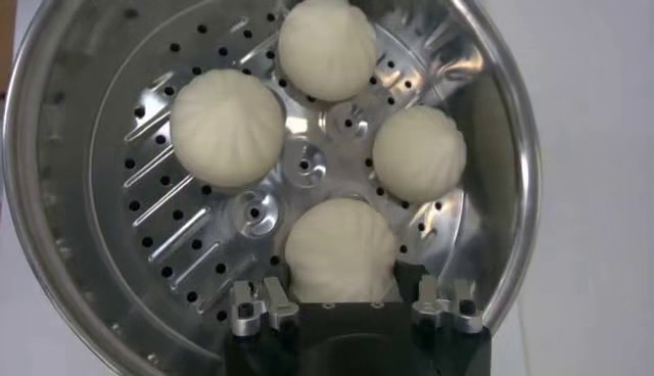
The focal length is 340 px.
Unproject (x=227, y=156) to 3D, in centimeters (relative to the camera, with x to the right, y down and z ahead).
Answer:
(-5.9, -2.0, 19.4)

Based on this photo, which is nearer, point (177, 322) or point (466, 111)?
point (177, 322)

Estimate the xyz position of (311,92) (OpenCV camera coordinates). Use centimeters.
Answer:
(-1.4, -7.1, 24.2)

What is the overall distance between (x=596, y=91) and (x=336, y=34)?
1.053ft

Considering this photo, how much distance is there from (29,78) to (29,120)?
0.019 meters

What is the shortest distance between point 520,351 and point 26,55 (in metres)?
0.399

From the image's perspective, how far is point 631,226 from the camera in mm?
334

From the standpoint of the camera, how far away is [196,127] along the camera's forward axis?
18.9 cm

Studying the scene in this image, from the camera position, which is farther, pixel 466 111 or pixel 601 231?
pixel 601 231

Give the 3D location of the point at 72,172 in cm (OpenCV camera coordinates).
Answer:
(-15.2, -1.2, 19.7)

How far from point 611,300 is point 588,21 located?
0.304 meters

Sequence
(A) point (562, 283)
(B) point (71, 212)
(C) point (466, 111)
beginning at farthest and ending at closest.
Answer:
1. (A) point (562, 283)
2. (C) point (466, 111)
3. (B) point (71, 212)

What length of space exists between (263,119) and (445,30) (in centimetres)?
14.7

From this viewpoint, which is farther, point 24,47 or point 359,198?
point 359,198

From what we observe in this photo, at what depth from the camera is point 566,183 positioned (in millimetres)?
337

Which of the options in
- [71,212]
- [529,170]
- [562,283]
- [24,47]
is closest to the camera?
[24,47]

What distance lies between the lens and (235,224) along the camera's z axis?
232 mm

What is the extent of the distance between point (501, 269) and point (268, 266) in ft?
0.497

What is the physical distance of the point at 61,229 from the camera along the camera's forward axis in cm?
17.3

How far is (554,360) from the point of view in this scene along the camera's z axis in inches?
12.06

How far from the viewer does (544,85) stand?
35.9 centimetres

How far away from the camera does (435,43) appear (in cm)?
25.2

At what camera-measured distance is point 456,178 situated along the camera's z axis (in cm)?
23.0
